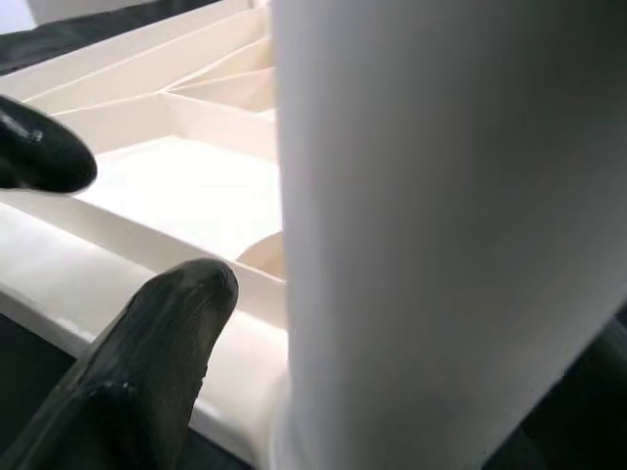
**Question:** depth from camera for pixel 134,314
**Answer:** 0.067 m

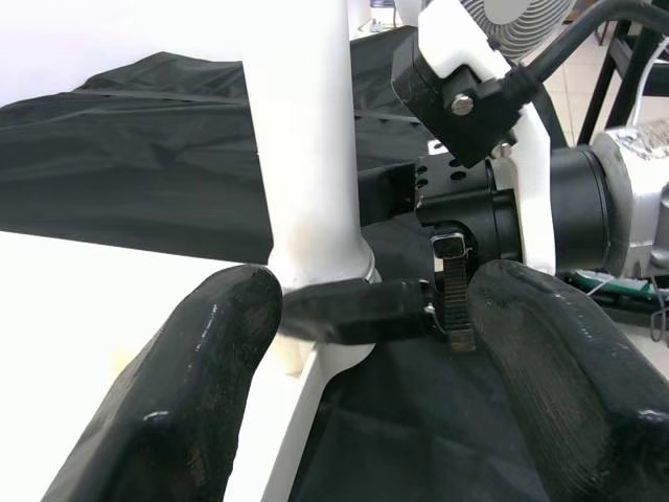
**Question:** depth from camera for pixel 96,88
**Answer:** 0.568 m

